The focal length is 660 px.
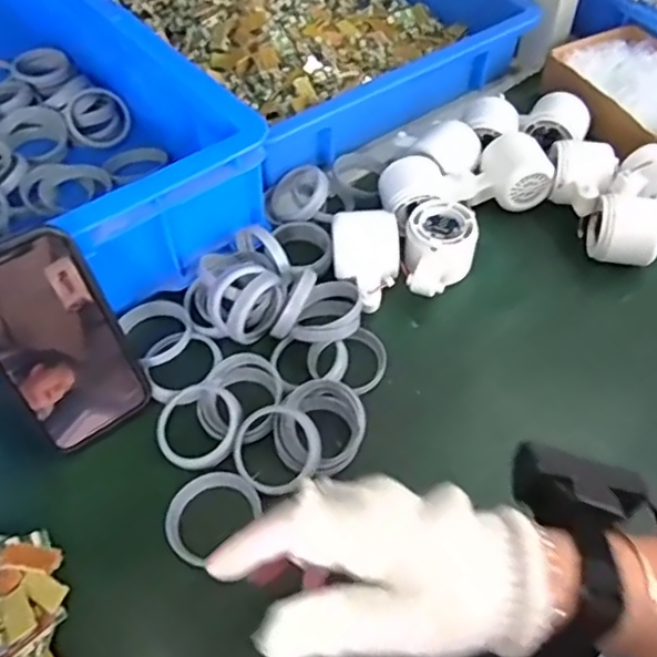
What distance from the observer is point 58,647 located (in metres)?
0.404

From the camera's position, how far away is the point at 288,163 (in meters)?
0.638

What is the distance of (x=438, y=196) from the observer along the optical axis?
1.834 ft

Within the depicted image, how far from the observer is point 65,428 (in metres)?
0.473

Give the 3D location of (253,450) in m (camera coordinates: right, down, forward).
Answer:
(-0.050, 0.084, 0.473)

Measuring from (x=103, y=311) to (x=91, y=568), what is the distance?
0.528 feet

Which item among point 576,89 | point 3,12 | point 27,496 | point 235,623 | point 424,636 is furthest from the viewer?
point 3,12

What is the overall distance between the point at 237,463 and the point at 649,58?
614mm

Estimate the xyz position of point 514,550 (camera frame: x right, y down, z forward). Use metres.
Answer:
(0.090, 0.105, 0.314)

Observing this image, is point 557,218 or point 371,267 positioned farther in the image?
point 557,218

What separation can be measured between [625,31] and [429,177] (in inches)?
13.94

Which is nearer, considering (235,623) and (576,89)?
(235,623)

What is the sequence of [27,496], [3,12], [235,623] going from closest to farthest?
[235,623]
[27,496]
[3,12]

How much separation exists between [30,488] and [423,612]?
0.289 metres

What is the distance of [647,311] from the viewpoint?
1.767 ft

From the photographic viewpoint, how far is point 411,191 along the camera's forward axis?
56.1 centimetres

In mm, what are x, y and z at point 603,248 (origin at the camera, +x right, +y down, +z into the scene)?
(238, -69, 546)

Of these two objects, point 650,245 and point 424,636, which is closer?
point 424,636

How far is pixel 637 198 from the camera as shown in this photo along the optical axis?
0.542m

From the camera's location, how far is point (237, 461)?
462 millimetres

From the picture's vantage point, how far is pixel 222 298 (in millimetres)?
507

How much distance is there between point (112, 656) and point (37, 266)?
0.233 m

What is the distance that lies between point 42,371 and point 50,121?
33.9cm
